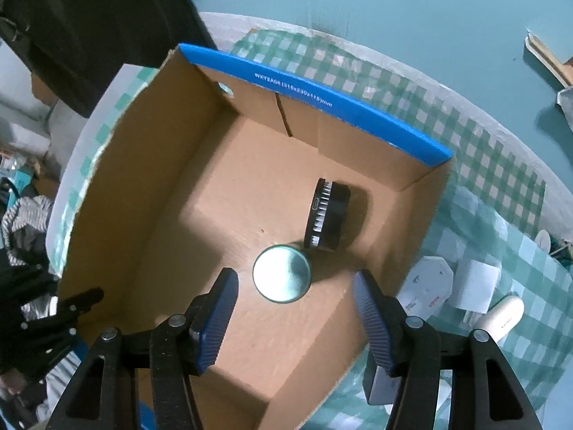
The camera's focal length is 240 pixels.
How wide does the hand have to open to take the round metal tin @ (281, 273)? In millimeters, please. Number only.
43
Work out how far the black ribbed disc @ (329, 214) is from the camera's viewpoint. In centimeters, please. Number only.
17.7
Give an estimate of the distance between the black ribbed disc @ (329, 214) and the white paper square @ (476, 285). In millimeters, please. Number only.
172
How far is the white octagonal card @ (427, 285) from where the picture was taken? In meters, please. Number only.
0.197
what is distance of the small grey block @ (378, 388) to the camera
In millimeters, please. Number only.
173
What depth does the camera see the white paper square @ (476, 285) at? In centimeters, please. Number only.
18.5
